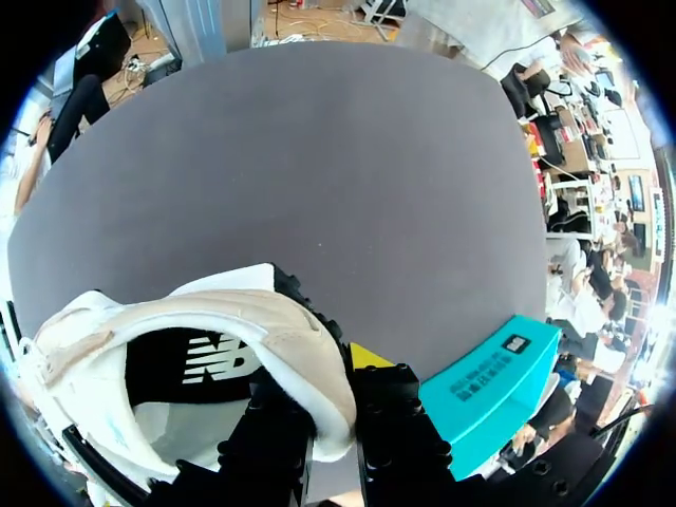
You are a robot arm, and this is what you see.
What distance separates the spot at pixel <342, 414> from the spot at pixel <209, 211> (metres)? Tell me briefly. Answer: roughly 0.260 metres
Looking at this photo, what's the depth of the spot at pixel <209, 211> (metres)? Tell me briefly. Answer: Close to 0.240 metres.
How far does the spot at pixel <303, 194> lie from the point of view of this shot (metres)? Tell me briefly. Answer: Looks like 0.268 metres.
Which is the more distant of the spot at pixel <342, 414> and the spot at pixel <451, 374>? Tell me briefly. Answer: The spot at pixel <451, 374>.
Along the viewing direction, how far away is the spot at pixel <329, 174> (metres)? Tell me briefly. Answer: 0.274 metres.
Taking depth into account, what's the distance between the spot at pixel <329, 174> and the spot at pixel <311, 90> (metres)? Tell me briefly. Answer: Roughly 0.141 metres.
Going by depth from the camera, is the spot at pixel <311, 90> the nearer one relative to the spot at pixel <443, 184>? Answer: yes
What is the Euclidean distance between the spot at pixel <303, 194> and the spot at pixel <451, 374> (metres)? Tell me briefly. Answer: It's about 0.391 metres.
